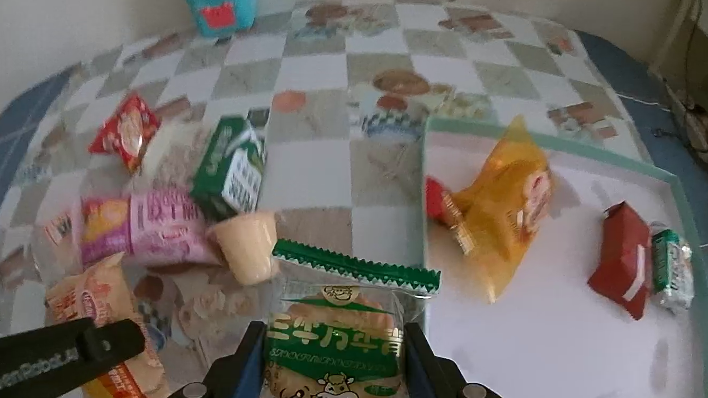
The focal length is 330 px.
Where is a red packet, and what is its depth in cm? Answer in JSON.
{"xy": [126, 134], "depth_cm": 21.6}
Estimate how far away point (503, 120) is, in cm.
24.3
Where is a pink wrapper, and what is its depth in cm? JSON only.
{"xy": [158, 227], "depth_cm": 17.4}
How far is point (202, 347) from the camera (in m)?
0.184
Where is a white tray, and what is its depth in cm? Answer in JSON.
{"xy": [552, 342], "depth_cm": 16.6}
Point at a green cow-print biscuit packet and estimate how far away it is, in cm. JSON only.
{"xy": [340, 310], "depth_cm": 10.6}
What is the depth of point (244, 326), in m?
0.189
